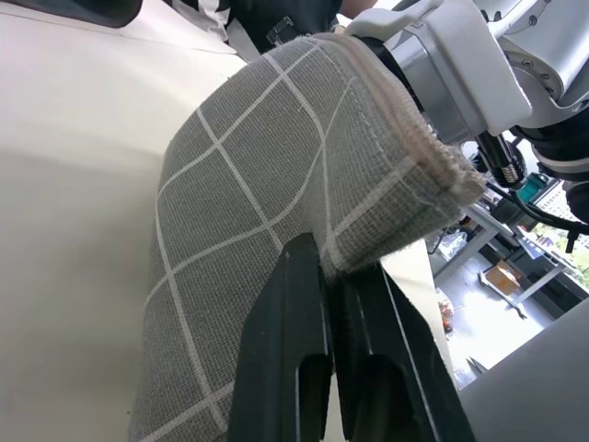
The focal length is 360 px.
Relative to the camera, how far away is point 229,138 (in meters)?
0.13

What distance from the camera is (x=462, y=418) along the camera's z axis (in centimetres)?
5.5

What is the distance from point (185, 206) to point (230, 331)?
0.06 meters

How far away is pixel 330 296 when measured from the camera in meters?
0.07

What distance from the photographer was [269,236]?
0.354 feet

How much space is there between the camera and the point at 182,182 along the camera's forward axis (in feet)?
0.45

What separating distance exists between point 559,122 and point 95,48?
1.245ft

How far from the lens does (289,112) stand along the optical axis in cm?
12.2

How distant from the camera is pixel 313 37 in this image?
0.13 m

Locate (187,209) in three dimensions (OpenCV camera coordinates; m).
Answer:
(-0.037, -0.004, 0.129)

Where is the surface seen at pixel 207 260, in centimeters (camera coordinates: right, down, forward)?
(-2.6, 1.2, 11.2)

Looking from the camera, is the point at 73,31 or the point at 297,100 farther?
the point at 73,31

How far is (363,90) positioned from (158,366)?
93mm

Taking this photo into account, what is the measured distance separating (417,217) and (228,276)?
0.06 meters

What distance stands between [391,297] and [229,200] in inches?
2.85

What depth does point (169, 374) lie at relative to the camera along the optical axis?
98 mm

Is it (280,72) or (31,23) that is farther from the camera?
(31,23)

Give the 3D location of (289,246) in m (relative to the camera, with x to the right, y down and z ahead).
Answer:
(0.000, 0.005, 0.074)

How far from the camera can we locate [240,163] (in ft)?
0.41

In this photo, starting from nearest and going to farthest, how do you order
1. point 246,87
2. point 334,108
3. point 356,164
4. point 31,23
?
point 356,164, point 334,108, point 246,87, point 31,23

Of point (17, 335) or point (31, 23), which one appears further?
point (31, 23)

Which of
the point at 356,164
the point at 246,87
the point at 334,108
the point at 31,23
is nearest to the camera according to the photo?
the point at 356,164

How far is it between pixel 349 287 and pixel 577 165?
242 millimetres
